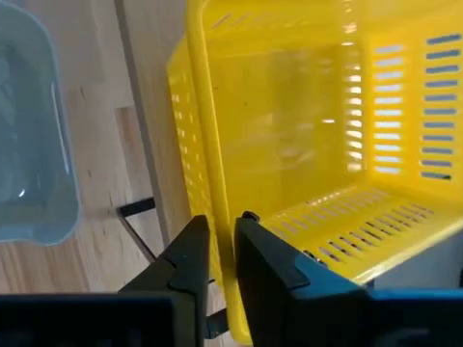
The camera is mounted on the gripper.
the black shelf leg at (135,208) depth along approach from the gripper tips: 17.2 centimetres.
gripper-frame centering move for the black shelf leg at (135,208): Left 6.5 centimetres; down 7.9 centimetres.
